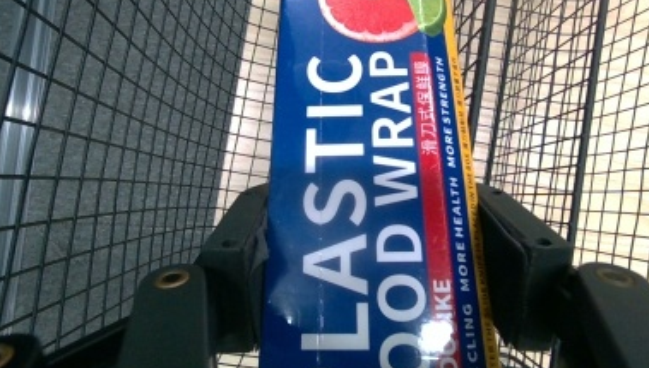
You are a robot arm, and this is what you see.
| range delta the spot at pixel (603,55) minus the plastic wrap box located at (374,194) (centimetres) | 22.0 |
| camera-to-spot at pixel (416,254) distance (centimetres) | 8.1 |
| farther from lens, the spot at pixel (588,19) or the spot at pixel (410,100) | spot at pixel (588,19) |
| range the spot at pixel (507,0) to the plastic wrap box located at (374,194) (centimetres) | 30.4 |
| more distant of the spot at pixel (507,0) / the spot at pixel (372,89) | spot at pixel (507,0) |
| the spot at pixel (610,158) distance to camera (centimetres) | 30.2 |
